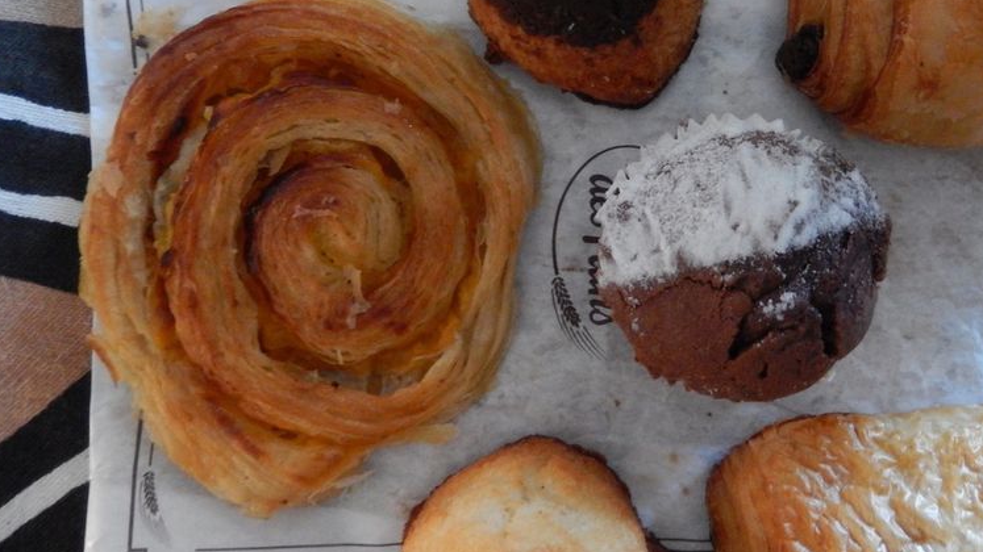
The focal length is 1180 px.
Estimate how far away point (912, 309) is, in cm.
31.7
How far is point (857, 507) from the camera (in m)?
0.28
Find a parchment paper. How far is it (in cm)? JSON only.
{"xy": [574, 376], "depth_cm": 31.8}
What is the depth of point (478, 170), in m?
0.31
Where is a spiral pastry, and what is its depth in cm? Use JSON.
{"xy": [305, 239], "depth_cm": 30.0}
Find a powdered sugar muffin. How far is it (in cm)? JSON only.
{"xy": [742, 256], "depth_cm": 26.4}
